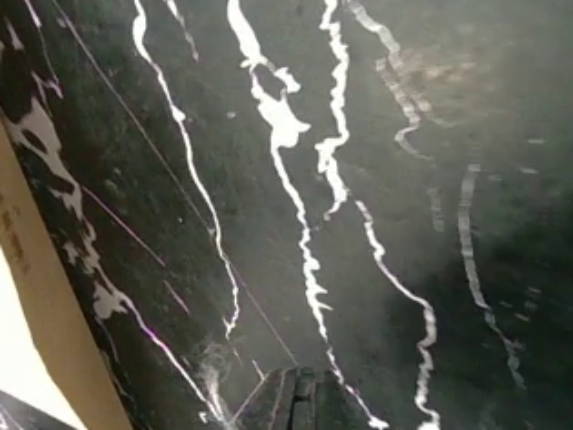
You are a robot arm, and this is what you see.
<question>How far into the scene is point 40,17, counting from the camera? (in cm) Reply in plain English.</question>
<answer>Roughly 18.0 cm.</answer>
<question>Point 71,301 or point 226,13, farther from camera? Reply in plain English.</question>
<answer>The more distant is point 71,301.</answer>
<question>What depth does the camera see point 564,46 at? (in cm) Reply in plain English.</question>
<answer>It's 9.9 cm away.</answer>
